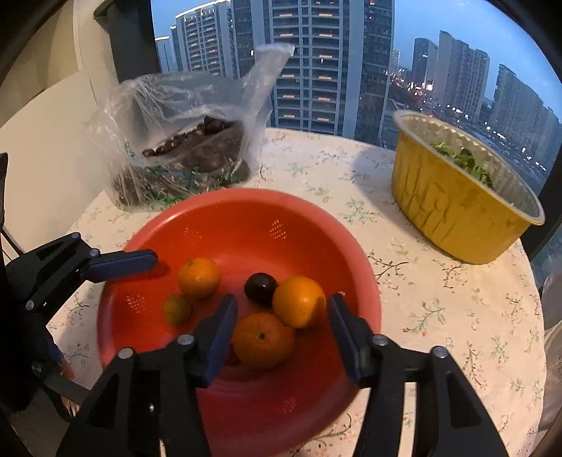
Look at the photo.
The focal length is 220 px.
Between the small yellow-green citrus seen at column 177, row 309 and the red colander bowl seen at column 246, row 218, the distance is 10 centimeters.
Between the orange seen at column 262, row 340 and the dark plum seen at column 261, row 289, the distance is 4 centimeters.
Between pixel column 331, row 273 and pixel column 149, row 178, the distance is 24 centimeters.
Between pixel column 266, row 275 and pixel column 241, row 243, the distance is 5 centimeters.
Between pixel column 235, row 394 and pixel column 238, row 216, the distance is 15 centimeters.
